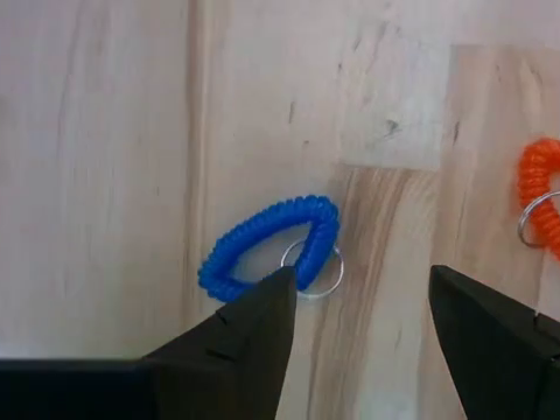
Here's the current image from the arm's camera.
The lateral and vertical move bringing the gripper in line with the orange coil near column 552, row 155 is three inches right and one inch up.
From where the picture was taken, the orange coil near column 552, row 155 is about five inches away.
